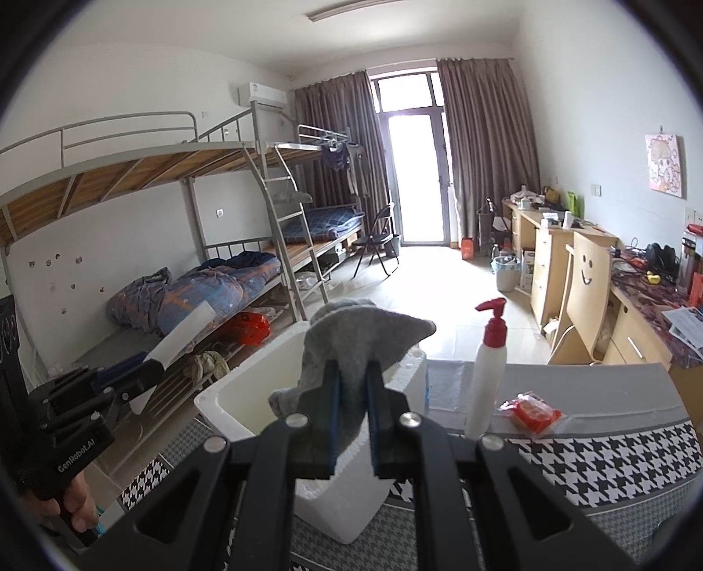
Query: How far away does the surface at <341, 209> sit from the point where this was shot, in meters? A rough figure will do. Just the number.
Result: 3.7
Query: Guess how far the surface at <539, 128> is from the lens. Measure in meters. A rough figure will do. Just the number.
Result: 2.2
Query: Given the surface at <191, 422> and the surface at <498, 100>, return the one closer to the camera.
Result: surface at <191, 422>
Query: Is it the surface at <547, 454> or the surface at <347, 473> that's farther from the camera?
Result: surface at <547, 454>
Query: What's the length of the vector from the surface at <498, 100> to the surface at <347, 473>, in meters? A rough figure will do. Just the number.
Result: 4.0
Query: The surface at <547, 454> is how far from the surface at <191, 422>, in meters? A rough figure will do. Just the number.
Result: 0.6
